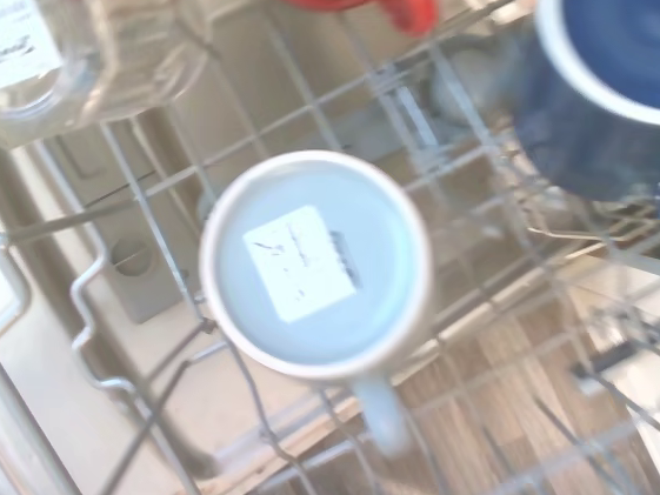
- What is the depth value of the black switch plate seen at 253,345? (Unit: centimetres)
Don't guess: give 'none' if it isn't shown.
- none
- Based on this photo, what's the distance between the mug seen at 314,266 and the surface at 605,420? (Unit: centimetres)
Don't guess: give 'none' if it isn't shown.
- 93.9cm
